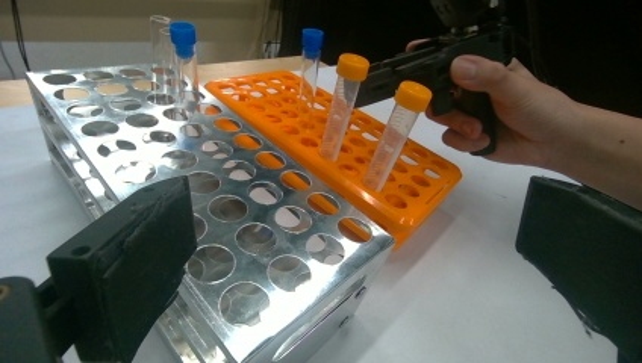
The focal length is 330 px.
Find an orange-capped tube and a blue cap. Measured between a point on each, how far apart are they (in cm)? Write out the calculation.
Orange-capped tube: pixel (414, 96), depth ~ 19.8 cm
Blue cap: pixel (180, 27), depth ~ 21.1 cm
Difference across the image ~ 15.4 cm
Depth difference = 21.1 - 19.8 = 1.3 cm
Straight-line distance = sqrt(difference across the image**2 + depth difference**2) = sqrt(15.4**2 + 1.3**2) = 15.5 cm
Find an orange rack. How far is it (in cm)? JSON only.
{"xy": [259, 94], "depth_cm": 34.2}
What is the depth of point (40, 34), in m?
1.18
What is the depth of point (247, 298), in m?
0.13
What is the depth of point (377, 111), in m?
0.50
